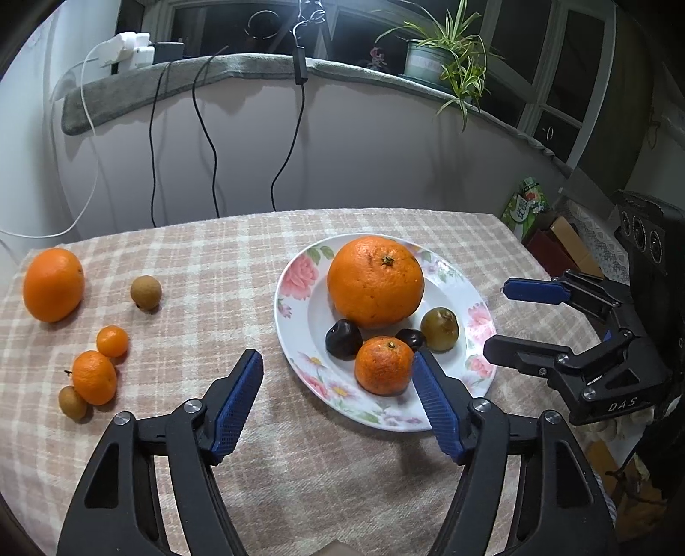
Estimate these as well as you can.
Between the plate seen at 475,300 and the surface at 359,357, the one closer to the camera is the surface at 359,357.
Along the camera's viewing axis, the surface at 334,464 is 13.3 cm out.
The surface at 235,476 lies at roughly 11.5 cm from the camera.
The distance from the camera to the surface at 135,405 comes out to 12.6 cm.
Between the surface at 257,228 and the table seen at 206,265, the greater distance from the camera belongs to the surface at 257,228.
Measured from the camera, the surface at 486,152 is 54.9 cm away.
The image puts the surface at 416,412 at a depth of 14.4 cm.
